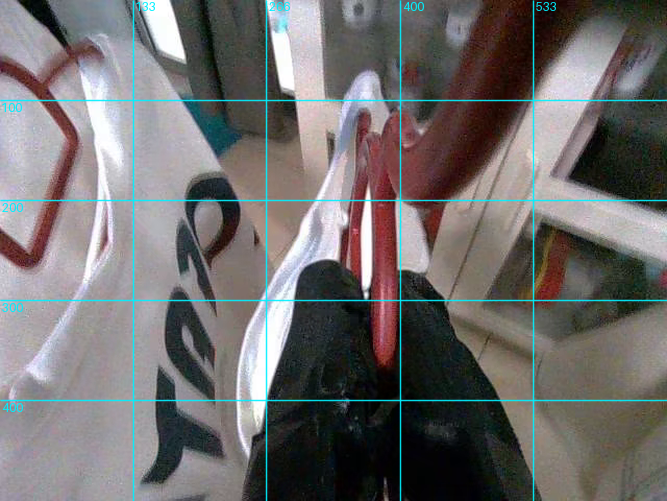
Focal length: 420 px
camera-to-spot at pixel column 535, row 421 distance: 85cm
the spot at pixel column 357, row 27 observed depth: 69cm
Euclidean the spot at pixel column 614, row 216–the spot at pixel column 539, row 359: 42cm
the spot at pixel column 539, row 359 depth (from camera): 88cm
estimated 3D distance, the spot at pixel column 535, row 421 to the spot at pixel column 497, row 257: 37cm
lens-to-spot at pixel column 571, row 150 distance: 56cm
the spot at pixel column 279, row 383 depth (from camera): 6cm
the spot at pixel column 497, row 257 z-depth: 75cm
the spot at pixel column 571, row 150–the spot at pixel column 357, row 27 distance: 38cm
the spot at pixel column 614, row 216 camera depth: 57cm
